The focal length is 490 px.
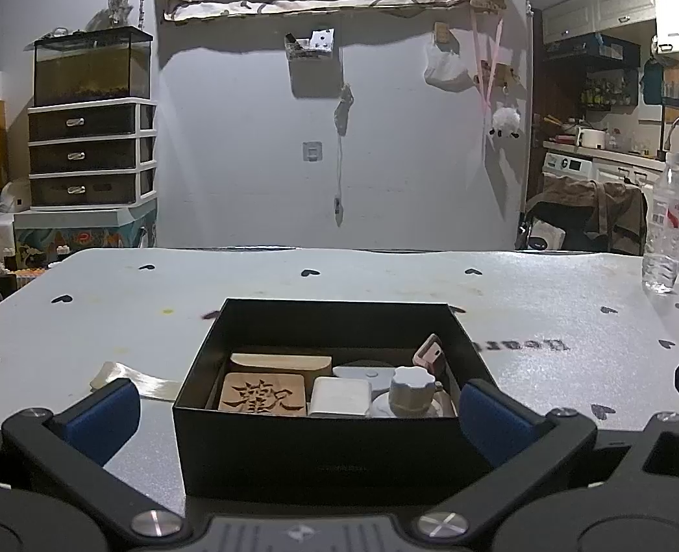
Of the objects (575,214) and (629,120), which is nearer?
(575,214)

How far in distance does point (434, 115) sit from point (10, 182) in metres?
1.38

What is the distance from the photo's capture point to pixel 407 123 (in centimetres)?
136.8

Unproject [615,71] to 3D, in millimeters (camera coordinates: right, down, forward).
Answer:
(2023, -1446, 2864)

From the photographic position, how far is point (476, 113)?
136.1 cm

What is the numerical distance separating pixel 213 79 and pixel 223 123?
13.5 centimetres

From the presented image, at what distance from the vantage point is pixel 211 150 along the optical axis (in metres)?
1.36

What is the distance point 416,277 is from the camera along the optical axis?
0.72 meters

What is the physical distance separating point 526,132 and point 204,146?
3.246 ft

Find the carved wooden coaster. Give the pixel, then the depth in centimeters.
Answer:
(262,394), 36.0 centimeters

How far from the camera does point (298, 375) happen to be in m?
0.39

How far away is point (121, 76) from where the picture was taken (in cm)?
110.0

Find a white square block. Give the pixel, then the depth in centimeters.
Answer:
(340, 397), 34.7 centimeters

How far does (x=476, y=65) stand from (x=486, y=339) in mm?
1076

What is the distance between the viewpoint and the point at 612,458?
0.08 meters

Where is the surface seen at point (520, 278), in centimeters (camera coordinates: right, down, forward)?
(28.4, 0.4, 72.4)

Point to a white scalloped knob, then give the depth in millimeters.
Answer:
[413, 384], 302 millimeters

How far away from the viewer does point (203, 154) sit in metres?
1.36

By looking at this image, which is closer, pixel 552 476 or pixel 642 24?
pixel 552 476

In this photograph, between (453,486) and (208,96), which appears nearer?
(453,486)
